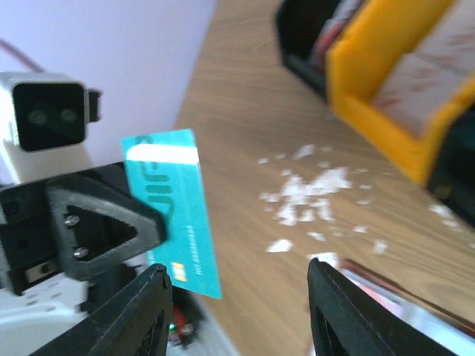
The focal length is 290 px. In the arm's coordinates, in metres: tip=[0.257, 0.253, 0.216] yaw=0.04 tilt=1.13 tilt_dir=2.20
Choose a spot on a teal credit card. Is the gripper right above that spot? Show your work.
Teal credit card: pixel (162, 161)
Spot straight below the gripper: (447, 287)
Offset right in the picture ≈ -0.044 m
Offset up in the picture ≈ 0.057 m
Picture right, in the arm's axes = (cos(yaw), sin(yaw)) = (cos(0.04), sin(0.04)) = (0.999, 0.040)
Picture up, in the arm's axes = (-sin(yaw), cos(yaw)) = (-0.040, 0.999)
Move = offset right × picture right + offset up × picture up = -0.044 × (0.999, 0.040) + 0.057 × (-0.040, 0.999) = (-0.046, 0.055) m
Goal = tip + move = (0.257, 0.253) + (-0.046, 0.055) = (0.211, 0.308) m
Distance to move = √((-0.046)² + 0.055²) = 0.072 m
Lined up (within 0.02 m)? 0.072 ≥ 0.02, so no
